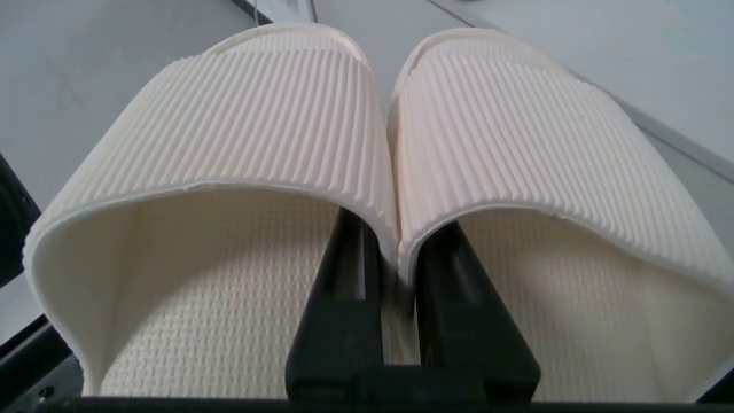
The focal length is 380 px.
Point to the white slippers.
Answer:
[390, 196]

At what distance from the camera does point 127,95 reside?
4.512 ft

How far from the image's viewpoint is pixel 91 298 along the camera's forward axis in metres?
0.12

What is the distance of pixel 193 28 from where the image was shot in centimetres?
148.6

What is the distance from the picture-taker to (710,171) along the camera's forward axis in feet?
0.79

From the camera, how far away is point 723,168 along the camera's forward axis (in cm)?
23.4
